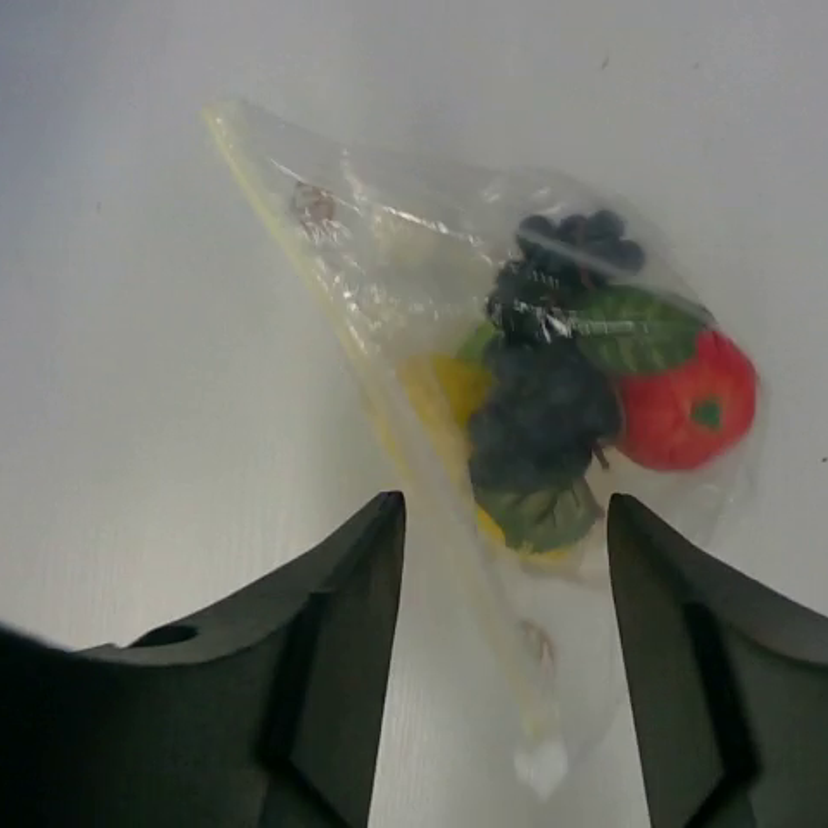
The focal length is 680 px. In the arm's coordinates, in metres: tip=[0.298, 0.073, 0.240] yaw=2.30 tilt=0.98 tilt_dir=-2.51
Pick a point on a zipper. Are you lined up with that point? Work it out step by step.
Zipper: pixel (299, 244)
Spot straight below the gripper: (454, 500)
Error right in the picture ~ -0.089 m
Error up in the picture ~ 0.145 m
Picture right, in the arm's axes = (cos(yaw), sin(yaw)) = (cos(2.30), sin(2.30)) = (-0.666, 0.746)
Picture up, in the arm's axes = (-sin(yaw), cos(yaw)) = (-0.746, -0.666)
Move = error right * picture right + error up * picture up = -0.089 * (-0.666, 0.746) + 0.145 * (-0.746, -0.666) = (-0.049, -0.163) m
Target = tip + move = (0.298, 0.073) + (-0.049, -0.163) = (0.249, -0.090) m
Distance to move = sqrt((-0.049)**2 + (-0.163)**2) = 0.170 m
Lined up (within 0.02 m)? 0.170 >= 0.02, so no
